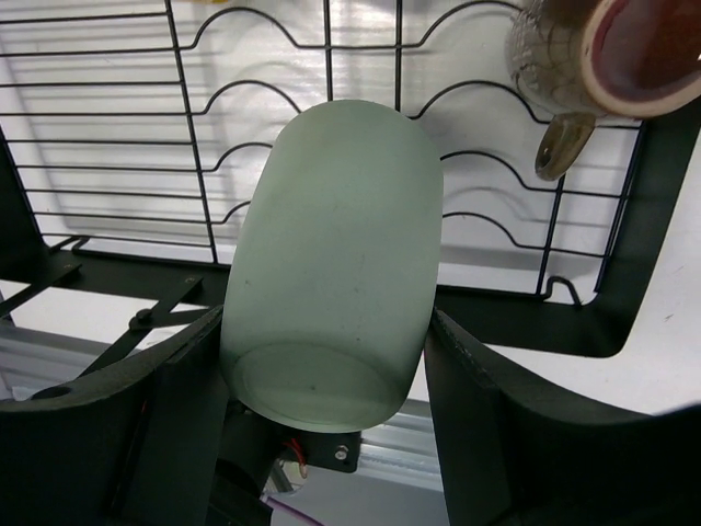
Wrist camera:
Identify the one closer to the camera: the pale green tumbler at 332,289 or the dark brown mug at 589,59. The pale green tumbler.
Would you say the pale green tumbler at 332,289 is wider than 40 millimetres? Yes.
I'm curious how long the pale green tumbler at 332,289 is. Roughly 111 millimetres.
